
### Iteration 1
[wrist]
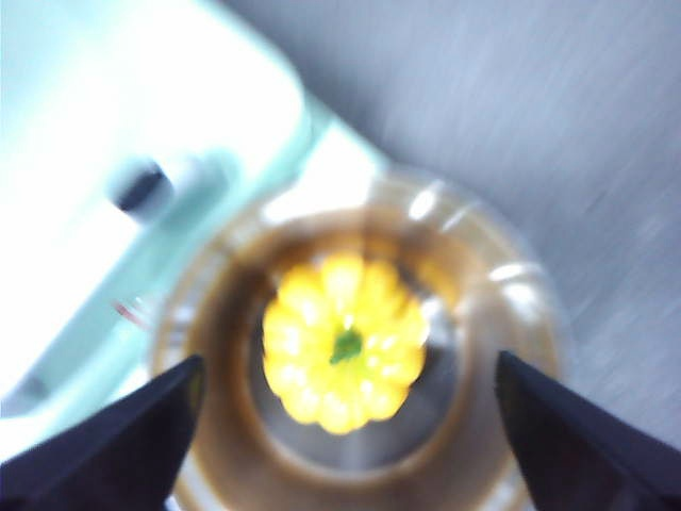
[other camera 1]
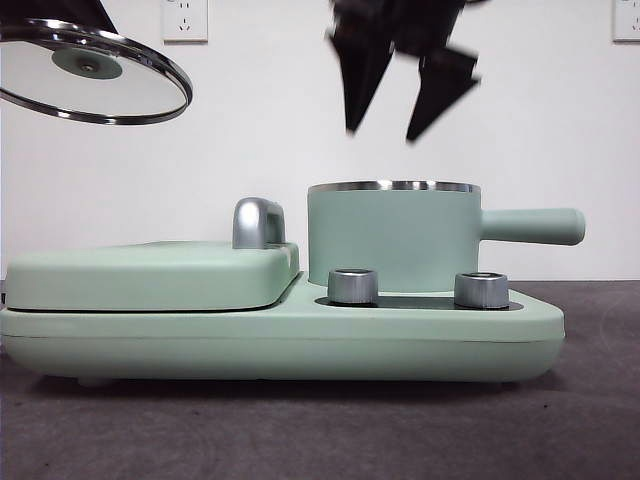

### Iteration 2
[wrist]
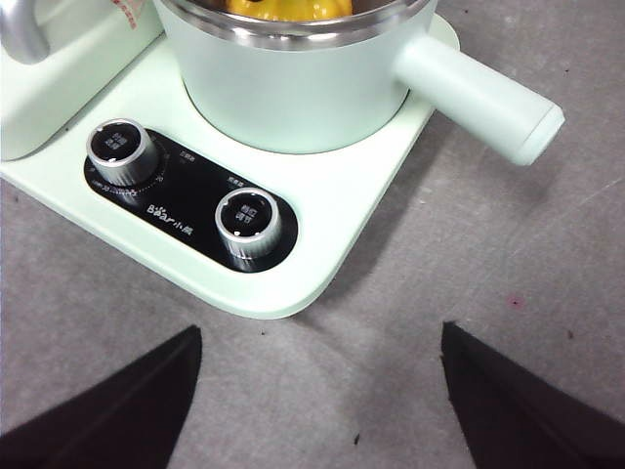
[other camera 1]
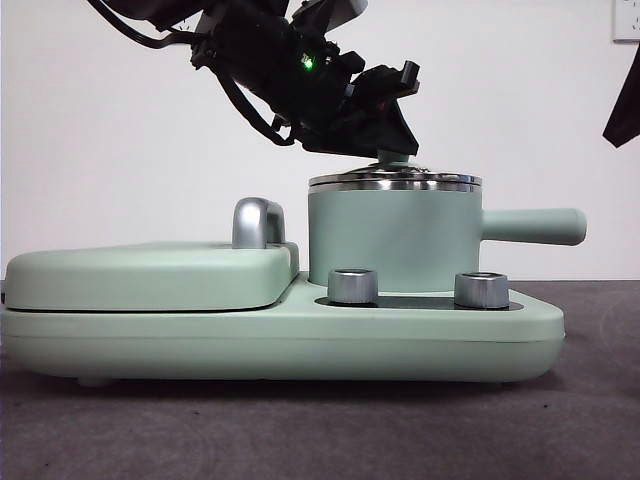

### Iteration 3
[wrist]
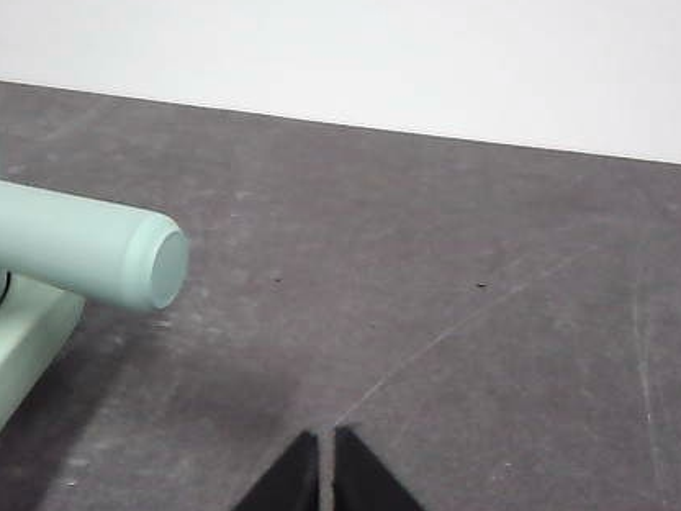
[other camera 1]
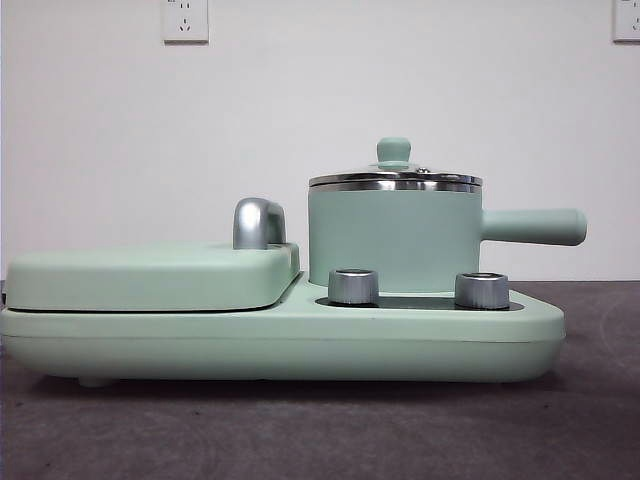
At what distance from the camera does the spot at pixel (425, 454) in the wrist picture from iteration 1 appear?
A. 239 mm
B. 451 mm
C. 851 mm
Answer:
A
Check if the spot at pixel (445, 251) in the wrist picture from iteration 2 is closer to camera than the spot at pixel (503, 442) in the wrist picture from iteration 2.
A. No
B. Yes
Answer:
A
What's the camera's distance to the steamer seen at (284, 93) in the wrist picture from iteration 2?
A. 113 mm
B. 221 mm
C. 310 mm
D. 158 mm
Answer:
B
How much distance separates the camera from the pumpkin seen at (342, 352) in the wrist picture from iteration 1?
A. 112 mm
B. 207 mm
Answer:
B
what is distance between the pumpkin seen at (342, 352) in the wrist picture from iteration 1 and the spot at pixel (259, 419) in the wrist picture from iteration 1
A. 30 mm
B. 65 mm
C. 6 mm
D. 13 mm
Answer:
B
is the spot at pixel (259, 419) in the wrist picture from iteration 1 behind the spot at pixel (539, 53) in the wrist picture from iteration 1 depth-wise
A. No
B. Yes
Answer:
A
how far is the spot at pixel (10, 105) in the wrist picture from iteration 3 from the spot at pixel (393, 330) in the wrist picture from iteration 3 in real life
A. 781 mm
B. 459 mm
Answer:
B
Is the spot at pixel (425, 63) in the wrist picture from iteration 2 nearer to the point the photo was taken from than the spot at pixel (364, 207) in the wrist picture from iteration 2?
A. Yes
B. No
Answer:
A
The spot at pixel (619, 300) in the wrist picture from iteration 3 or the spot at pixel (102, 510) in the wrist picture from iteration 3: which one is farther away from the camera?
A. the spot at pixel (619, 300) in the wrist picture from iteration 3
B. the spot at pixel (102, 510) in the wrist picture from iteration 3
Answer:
A
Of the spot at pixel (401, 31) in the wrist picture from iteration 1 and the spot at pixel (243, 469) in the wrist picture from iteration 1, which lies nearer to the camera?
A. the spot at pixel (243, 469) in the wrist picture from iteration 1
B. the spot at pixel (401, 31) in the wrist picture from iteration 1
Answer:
A
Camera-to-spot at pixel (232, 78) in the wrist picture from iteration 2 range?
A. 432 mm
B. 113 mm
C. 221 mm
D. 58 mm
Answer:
C
